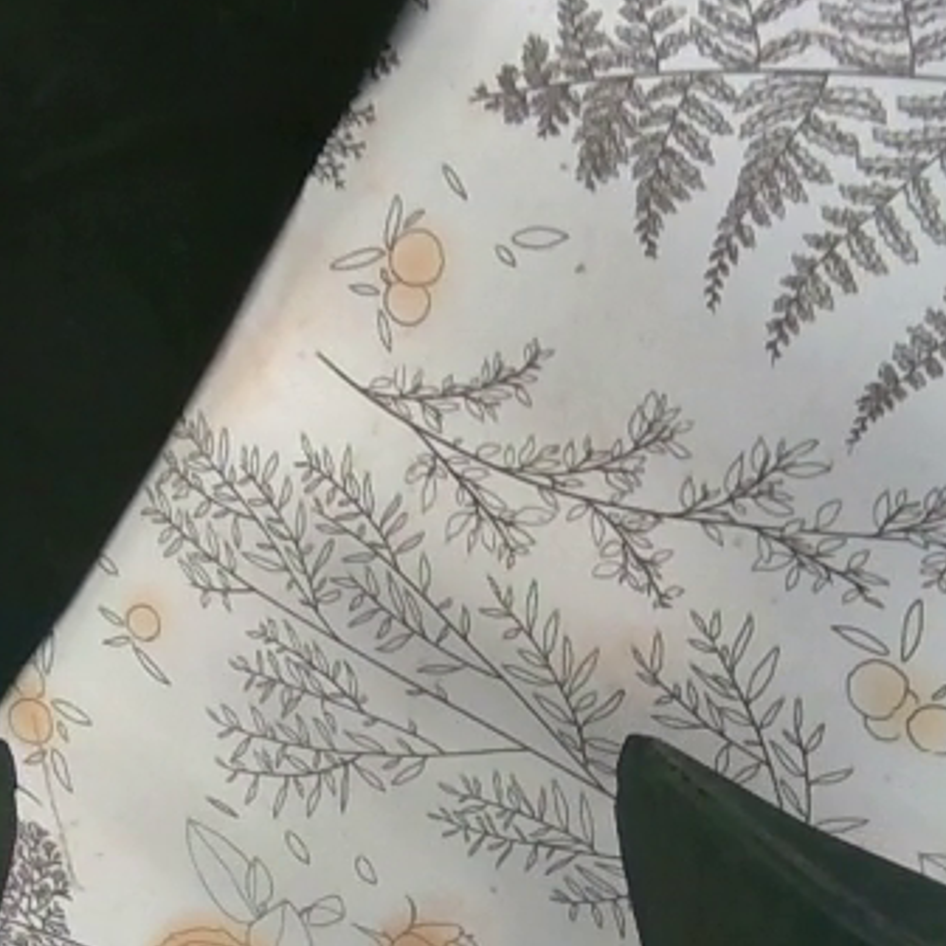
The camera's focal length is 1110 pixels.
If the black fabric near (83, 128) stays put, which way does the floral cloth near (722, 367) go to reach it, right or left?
left
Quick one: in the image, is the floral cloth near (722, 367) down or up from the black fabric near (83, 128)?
down
